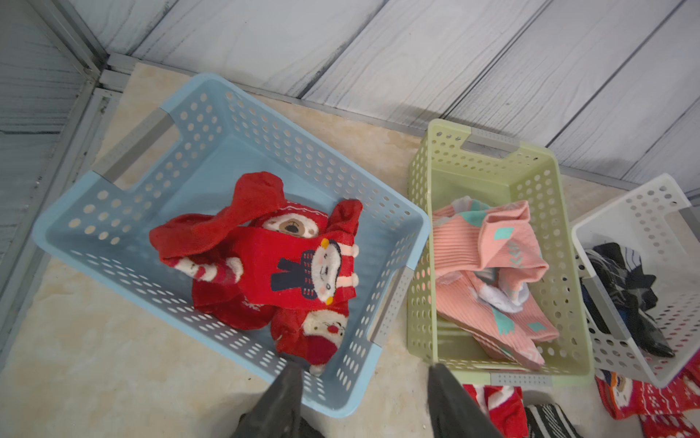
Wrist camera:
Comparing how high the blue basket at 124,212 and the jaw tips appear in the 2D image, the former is higher.
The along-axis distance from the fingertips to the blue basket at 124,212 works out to 16.6 cm.
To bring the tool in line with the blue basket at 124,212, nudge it left.
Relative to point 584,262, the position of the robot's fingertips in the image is lower.
